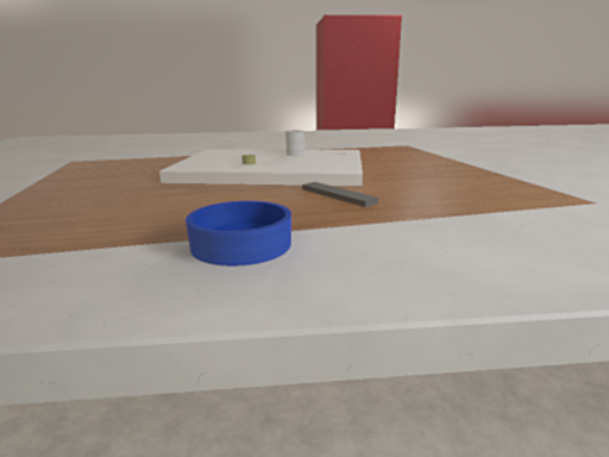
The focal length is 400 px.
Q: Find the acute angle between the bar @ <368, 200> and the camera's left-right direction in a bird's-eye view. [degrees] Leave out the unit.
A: 49
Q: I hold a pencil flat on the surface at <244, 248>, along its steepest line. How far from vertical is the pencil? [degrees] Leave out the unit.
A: 2
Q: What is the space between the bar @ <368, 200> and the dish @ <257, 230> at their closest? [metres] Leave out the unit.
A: 0.09
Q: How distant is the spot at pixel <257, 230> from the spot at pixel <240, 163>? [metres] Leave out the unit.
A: 0.25
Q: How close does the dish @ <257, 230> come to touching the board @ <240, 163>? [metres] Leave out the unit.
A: 0.14
